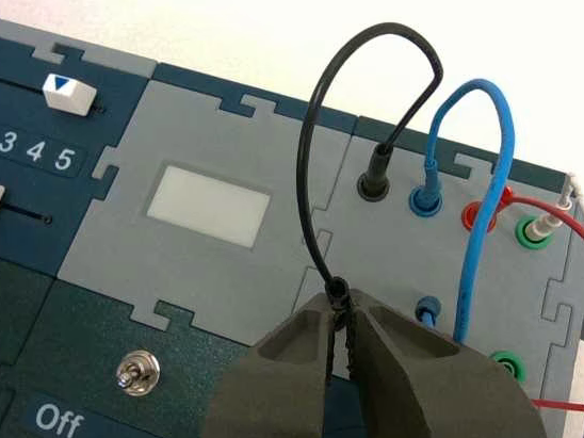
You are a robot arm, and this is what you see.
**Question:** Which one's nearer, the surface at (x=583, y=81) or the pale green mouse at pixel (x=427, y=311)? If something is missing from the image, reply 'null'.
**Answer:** null

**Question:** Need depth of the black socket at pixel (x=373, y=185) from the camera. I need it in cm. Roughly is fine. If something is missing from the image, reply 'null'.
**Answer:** 18 centimetres.

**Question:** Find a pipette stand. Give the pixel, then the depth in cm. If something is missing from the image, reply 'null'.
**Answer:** null

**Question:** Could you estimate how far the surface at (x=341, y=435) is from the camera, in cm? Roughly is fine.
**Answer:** 17 centimetres.

